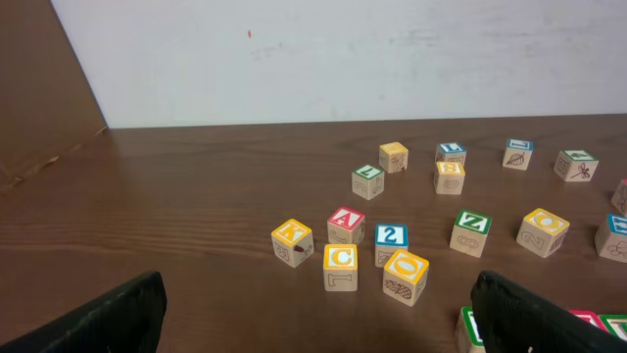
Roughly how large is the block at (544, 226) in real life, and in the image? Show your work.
True size ≈ 4.1 cm
Edge pixels: (533, 251), (551, 213)
Size in the image = √((551 − 533)² + (251 − 213)²) = 42 px
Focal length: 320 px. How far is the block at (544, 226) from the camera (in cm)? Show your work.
Depth = focal length × true size / size in the image = 320 × 4.1 / 42 = 31.2 cm
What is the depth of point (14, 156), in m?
0.502
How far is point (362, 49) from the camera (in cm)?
54.7
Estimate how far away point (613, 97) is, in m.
0.545
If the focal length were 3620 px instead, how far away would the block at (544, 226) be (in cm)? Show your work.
Depth = focal length × true size / size in the image = 3620 × 4.1 / 42 = 353.4 cm
